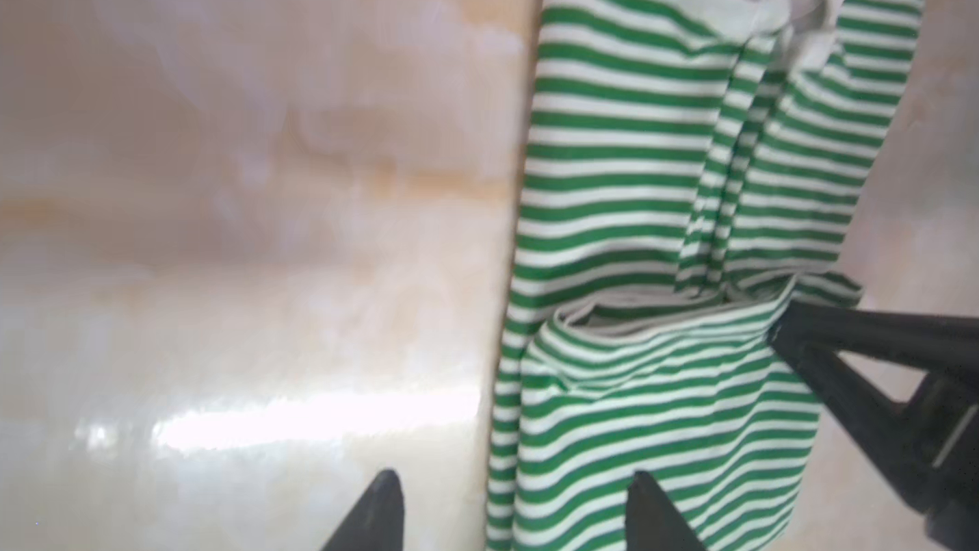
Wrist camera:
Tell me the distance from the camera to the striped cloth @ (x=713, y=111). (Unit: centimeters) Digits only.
16.7
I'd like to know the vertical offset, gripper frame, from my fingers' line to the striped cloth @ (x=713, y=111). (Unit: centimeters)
up 5.0
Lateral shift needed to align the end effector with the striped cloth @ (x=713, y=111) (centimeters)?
right 7.4
